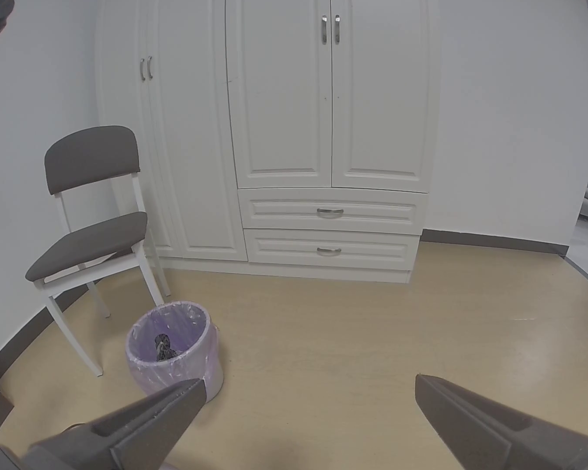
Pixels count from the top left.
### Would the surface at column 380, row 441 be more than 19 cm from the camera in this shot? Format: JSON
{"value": true}

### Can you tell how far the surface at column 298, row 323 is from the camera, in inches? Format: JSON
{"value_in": 32.4}

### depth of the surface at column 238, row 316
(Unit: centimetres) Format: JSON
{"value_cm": 87.3}

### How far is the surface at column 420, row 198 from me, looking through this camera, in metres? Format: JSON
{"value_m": 0.841}

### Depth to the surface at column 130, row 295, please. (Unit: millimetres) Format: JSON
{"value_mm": 1031}

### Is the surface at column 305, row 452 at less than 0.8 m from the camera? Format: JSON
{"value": true}

